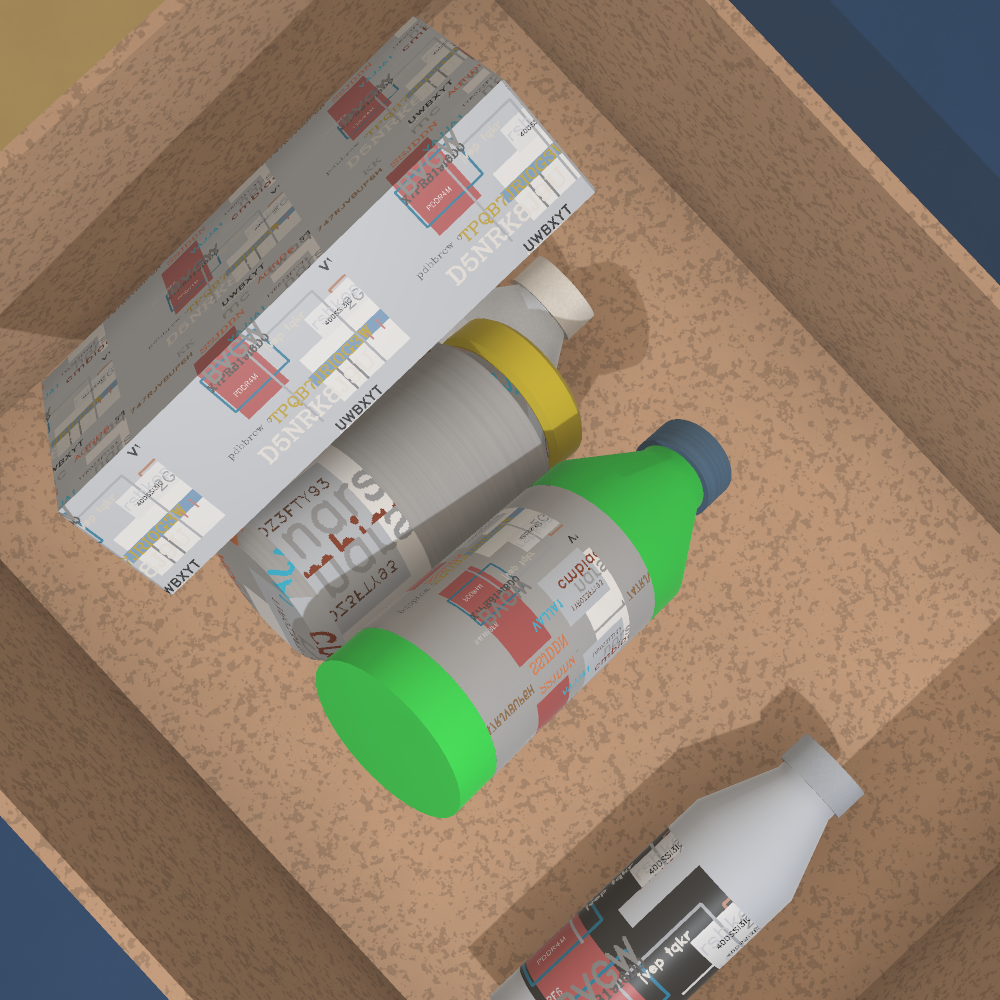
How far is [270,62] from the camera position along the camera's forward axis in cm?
48.6

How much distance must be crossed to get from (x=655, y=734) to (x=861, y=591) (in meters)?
0.097

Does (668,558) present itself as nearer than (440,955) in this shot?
Yes

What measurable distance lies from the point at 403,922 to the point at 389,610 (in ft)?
0.651

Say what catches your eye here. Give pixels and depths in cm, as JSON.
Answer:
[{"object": "jar", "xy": [404, 486], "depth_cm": 43.6}]

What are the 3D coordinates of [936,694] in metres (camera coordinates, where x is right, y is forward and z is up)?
(0.169, 0.566, -0.075)

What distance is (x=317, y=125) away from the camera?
1.493 ft

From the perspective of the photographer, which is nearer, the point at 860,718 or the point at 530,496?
the point at 530,496

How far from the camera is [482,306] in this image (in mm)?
521

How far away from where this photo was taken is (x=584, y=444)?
57.0cm

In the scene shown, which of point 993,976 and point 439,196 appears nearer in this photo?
point 439,196

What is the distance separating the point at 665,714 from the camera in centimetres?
56.6

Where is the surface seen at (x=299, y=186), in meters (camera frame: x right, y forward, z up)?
(-0.060, 0.434, 0.093)

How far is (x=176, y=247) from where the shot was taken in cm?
56.4

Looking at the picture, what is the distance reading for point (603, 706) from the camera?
56.6 centimetres

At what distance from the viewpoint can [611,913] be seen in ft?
1.721

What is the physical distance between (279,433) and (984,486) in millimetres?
271

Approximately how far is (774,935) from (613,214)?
28.7 cm
